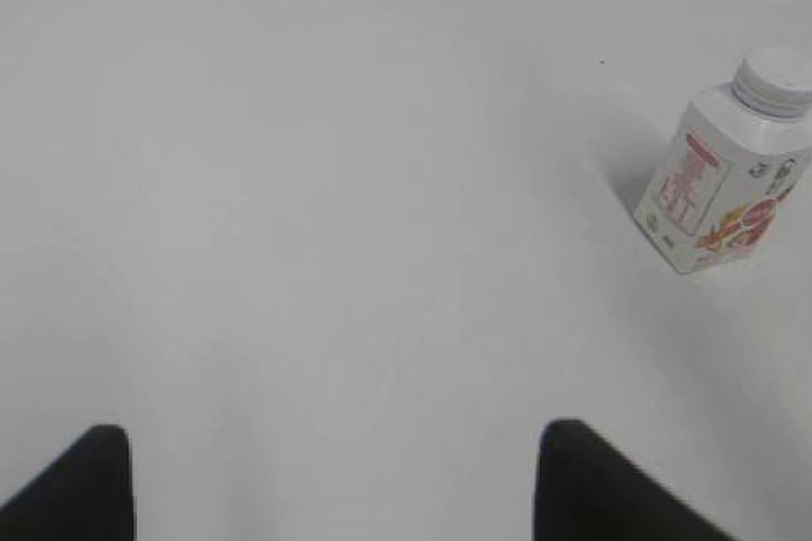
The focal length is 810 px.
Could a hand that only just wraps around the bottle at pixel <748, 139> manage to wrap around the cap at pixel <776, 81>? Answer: yes
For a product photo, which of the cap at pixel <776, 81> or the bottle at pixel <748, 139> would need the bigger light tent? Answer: the bottle
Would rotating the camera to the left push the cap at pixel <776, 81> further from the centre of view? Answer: yes
